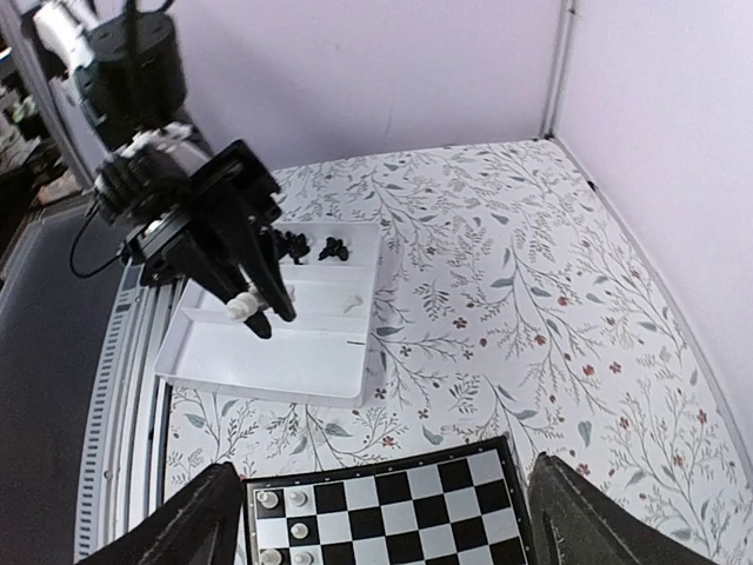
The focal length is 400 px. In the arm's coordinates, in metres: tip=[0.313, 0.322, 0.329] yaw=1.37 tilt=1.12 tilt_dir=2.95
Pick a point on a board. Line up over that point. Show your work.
Board: at (448, 506)
Going straight down, the gripper lands at: (394, 535)
Offset right in the picture ≈ 0.053 m
Offset up in the picture ≈ 0.026 m
Picture right, in the arm's axes = (cos(yaw), sin(yaw)) = (cos(1.37), sin(1.37)) = (0.199, 0.980)
Picture up, in the arm's axes = (-sin(yaw), cos(yaw)) = (-0.980, 0.199)
Move = offset right * picture right + offset up * picture up = 0.053 * (0.199, 0.980) + 0.026 * (-0.980, 0.199) = (-0.015, 0.057) m
New position = tip + move = (0.313, 0.322) + (-0.015, 0.057) = (0.298, 0.379) m
Length of the move = sqrt((-0.015)^2 + 0.057^2) = 0.059 m
Lined up before moving (within 0.02 m)? 0.059 >= 0.02, so no
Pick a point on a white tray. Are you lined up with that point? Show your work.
White tray: at (312, 361)
Going straight down, the gripper lands at: (394, 535)
Offset right in the picture ≈ -0.093 m
Offset up in the picture ≈ 0.205 m
Picture right, in the arm's axes = (cos(yaw), sin(yaw)) = (cos(1.37), sin(1.37)) = (0.199, 0.980)
Picture up, in the arm's axes = (-sin(yaw), cos(yaw)) = (-0.980, 0.199)
Move = offset right * picture right + offset up * picture up = -0.093 * (0.199, 0.980) + 0.205 * (-0.980, 0.199) = (-0.219, -0.050) m
New position = tip + move = (0.313, 0.322) + (-0.219, -0.050) = (0.094, 0.272) m
Length of the move = sqrt((-0.219)^2 + (-0.050)^2) = 0.225 m
Lined up (within 0.02 m)? 0.225 >= 0.02, so no
